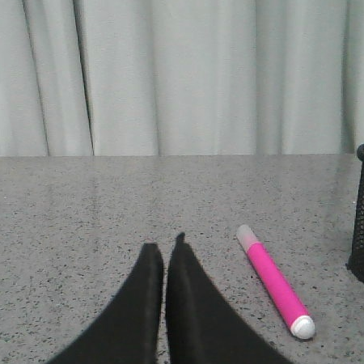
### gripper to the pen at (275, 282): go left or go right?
Right.

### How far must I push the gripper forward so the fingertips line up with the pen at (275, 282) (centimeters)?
13.7 centimeters.

